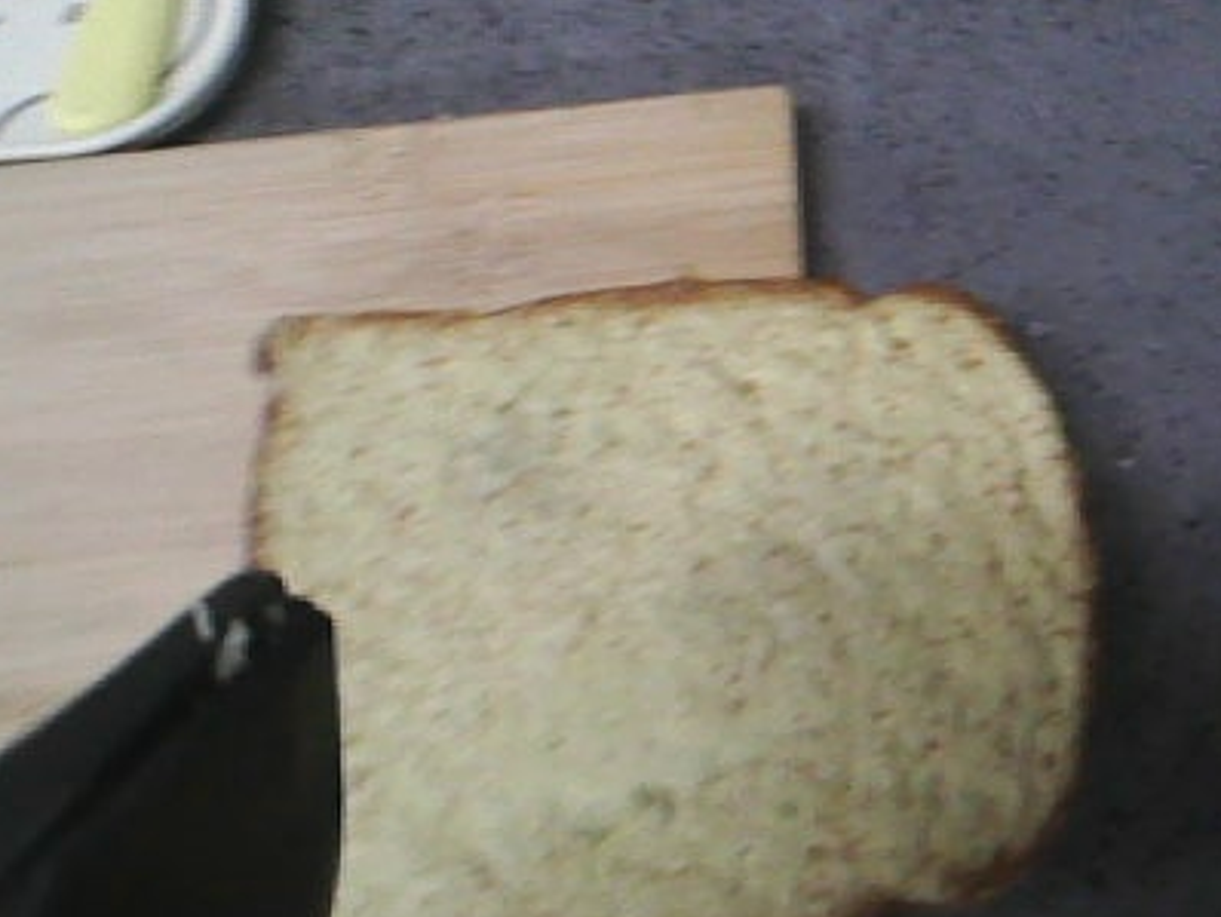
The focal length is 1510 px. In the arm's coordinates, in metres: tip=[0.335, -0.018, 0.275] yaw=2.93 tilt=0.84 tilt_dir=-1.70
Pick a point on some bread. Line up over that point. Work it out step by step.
Bread: pixel (704, 581)
Spot straight below the gripper: (858, 863)
Error right in the image ≈ -0.025 m
Error up in the image ≈ 0.046 m
Image right, in the arm's axes = (cos(yaw), sin(yaw)) = (cos(2.93), sin(2.93)) = (-0.978, 0.210)
Image up, in the arm's axes = (-sin(yaw), cos(yaw)) = (-0.210, -0.978)
Move = error right × image right + error up × image up = -0.025 × (-0.978, 0.210) + 0.046 × (-0.210, -0.978) = (0.015, -0.050) m
Target = tip + move = (0.335, -0.018) + (0.015, -0.050) = (0.350, -0.068) m
Distance to move = √(0.015² + (-0.050)²) = 0.052 m
Lined up already (within 0.02 m)? 0.052 ≥ 0.02, so no
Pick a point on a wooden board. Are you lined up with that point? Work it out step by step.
Wooden board: pixel (16, 384)
Spot straight below the gripper: (858, 863)
Error right in the image ≈ -0.161 m
Error up in the image ≈ 0.092 m
Image right, in the arm's axes = (cos(yaw), sin(yaw)) = (cos(2.93), sin(2.93)) = (-0.978, 0.210)
Image up, in the arm's axes = (-sin(yaw), cos(yaw)) = (-0.210, -0.978)
Move = error right × image right + error up × image up = -0.161 × (-0.978, 0.210) + 0.092 × (-0.210, -0.978) = (0.138, -0.124) m
Target = tip + move = (0.335, -0.018) + (0.138, -0.124) = (0.473, -0.142) m
Distance to move = √(0.138² + (-0.124)²) = 0.186 m
Lined up (within 0.02 m)? 0.186 ≥ 0.02, so no
